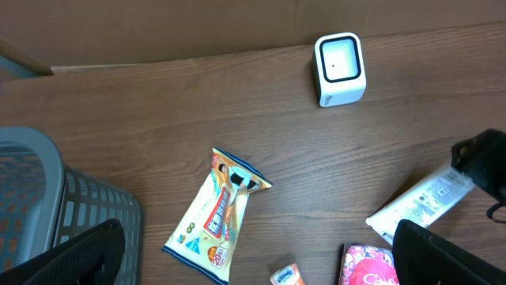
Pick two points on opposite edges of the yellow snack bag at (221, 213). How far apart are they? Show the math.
Actual size ≈ 21.2 cm
Edges: (193, 268), (247, 163)
Size in pixels = √((247 - 193)² + (268 - 163)²) = 118 px
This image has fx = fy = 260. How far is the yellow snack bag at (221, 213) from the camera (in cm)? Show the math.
Depth = focal length · actual size / size in pixels = 260 · 21.2 / 118 = 46.7 cm
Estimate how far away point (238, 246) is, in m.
0.488
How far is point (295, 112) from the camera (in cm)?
55.8
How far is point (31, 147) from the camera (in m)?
0.267
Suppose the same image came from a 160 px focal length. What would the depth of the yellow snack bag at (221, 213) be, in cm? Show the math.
Depth = focal length · actual size / size in pixels = 160 · 21.2 / 118 = 28.7 cm
